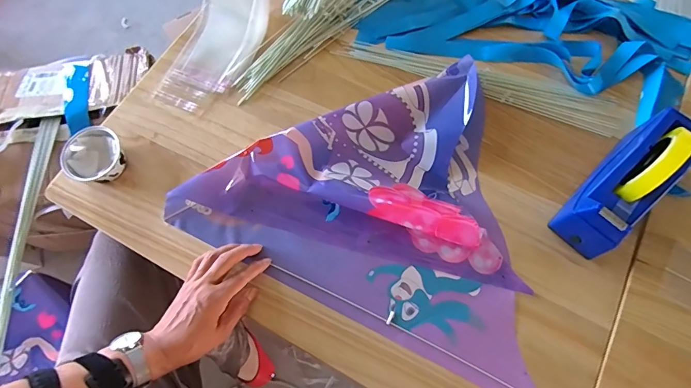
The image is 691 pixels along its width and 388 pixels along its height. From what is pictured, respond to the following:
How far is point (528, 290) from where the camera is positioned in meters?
0.53

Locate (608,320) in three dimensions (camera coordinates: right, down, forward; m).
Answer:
(0.345, 0.165, 0.523)

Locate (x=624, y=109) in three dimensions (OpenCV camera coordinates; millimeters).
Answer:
(443, -134, 636)

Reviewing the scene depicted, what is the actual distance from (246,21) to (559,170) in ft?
1.81

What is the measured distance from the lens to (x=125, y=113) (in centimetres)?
62.8

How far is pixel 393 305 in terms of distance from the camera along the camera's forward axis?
0.53 m

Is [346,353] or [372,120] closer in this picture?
[346,353]

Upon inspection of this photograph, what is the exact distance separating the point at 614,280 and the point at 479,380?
9.18 inches

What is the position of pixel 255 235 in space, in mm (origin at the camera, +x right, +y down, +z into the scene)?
(-126, 59, 562)

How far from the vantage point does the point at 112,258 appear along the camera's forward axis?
1.913 ft

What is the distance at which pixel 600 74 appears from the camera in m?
0.67

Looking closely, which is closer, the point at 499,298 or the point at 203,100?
the point at 499,298

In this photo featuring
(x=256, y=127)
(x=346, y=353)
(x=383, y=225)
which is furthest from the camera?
(x=256, y=127)

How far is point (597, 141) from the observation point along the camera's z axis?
1.999 ft

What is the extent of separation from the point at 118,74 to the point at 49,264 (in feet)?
1.93

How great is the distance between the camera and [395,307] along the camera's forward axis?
52.5cm

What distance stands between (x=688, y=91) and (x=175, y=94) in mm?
827

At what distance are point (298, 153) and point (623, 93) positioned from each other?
0.53 m

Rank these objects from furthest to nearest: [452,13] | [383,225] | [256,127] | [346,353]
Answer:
[452,13] → [256,127] → [383,225] → [346,353]

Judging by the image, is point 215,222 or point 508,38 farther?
point 508,38

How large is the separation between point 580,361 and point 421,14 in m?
0.59

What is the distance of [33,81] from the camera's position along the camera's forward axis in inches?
35.22

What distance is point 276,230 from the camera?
0.56m
